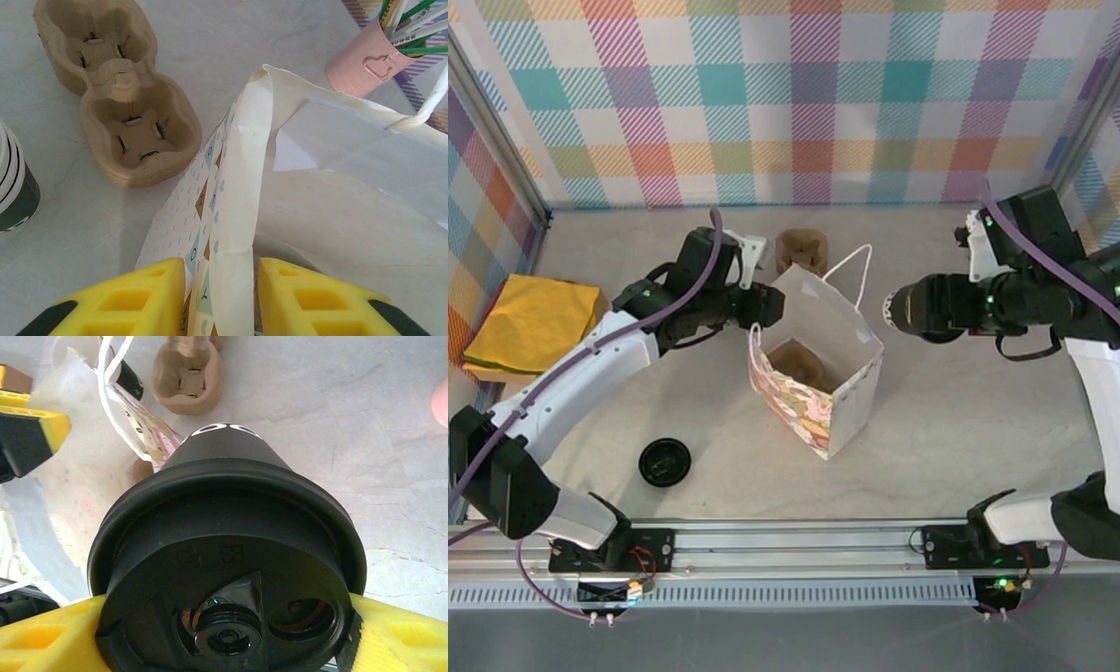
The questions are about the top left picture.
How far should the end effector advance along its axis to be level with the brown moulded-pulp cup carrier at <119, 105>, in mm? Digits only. 212
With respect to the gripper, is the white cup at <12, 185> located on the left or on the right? left
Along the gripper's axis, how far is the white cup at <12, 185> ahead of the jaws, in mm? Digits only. 93
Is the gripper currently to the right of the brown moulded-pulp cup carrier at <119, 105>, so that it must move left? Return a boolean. true
